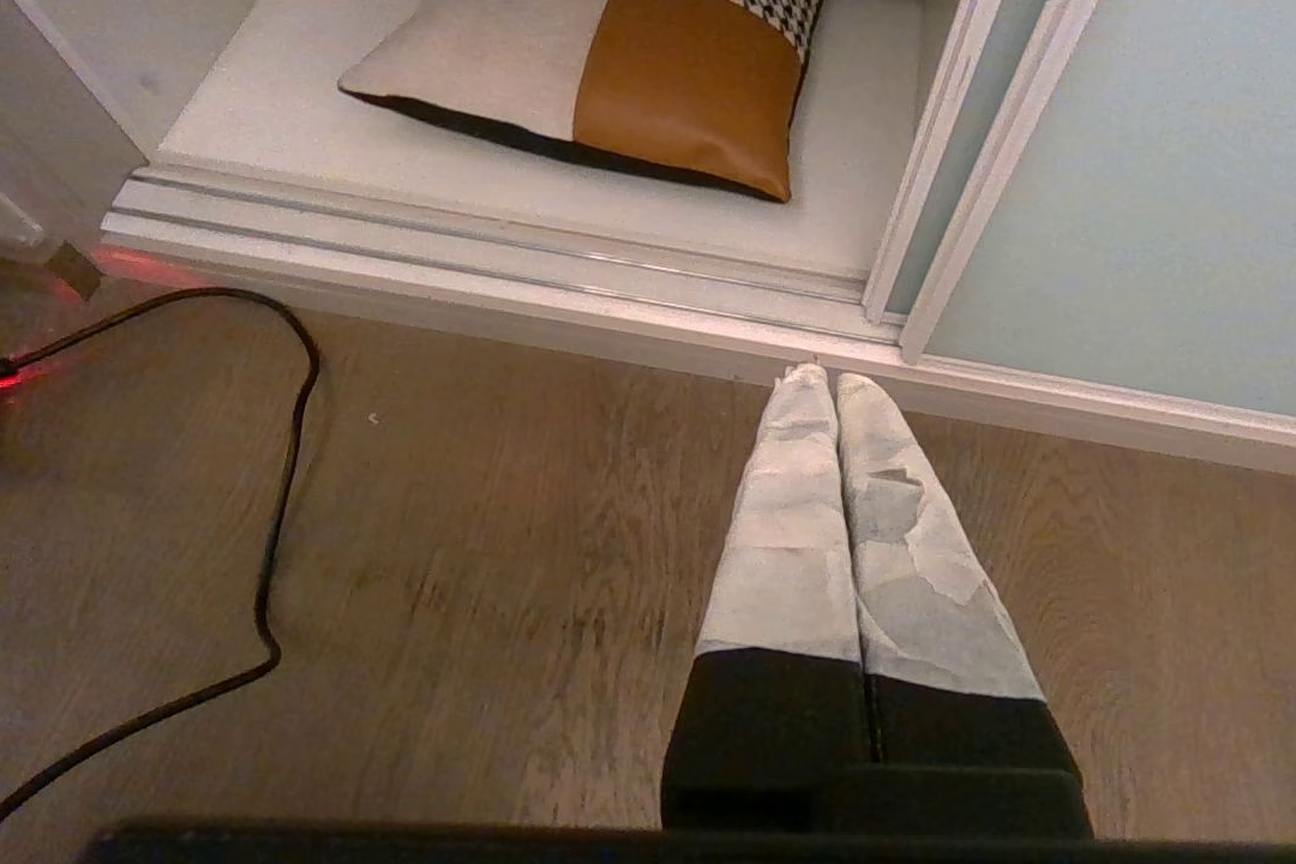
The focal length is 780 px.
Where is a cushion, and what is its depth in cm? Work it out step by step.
Position in the image: (628, 85)
Edges: (389, 37), (794, 99)
Size in pixels = sqrt((794 - 389)^2 + (99 - 37)^2) = 410 px
Real size ≈ 39.3 cm
Distance = focal length * real size / size in pixels = 780 * 39.3 / 410 = 74.8 cm
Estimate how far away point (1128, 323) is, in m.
0.679
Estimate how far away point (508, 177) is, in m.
0.804
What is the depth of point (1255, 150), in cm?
50.8
